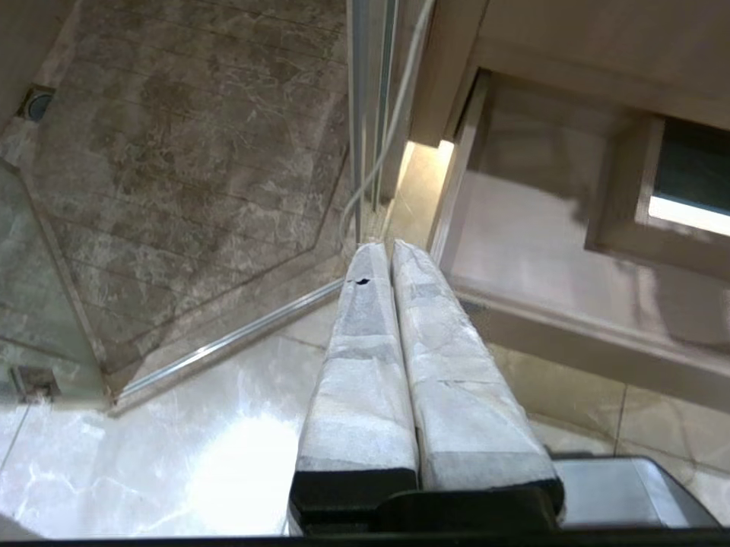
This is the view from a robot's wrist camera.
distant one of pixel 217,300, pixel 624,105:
pixel 217,300
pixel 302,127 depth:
112 centimeters
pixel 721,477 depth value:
101 centimeters
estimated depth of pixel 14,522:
90 centimeters
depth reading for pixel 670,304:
81 centimeters
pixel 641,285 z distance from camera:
82 centimeters
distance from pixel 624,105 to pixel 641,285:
29 centimeters
